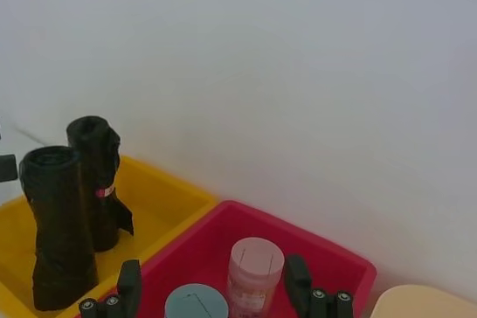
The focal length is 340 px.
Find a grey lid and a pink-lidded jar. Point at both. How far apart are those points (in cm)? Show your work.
Grey lid: pixel (196, 309), depth ≈ 26.2 cm
Pink-lidded jar: pixel (256, 258), depth ≈ 31.6 cm
Gap in the image plane ≈ 6.2 cm
Depth gap = 31.6 − 26.2 = 5.4 cm
Distance = √(gap in the image plane² + depth gap²) = √(6.2² + 5.4²) = 8.2 cm
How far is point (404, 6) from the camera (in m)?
0.252
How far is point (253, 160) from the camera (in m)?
0.391
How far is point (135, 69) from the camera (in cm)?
44.2
